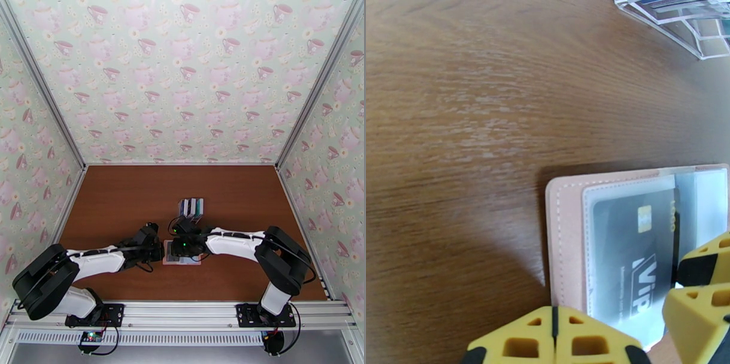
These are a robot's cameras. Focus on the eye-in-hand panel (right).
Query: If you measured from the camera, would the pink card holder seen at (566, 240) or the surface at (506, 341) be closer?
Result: the surface at (506, 341)
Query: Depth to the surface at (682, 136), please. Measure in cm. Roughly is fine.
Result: ~12 cm
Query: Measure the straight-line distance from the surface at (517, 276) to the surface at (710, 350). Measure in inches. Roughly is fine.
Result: ~3 in
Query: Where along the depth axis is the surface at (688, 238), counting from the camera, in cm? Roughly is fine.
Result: ~12 cm
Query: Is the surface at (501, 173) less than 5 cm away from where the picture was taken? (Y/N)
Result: N
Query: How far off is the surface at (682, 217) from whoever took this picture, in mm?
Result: ~115 mm
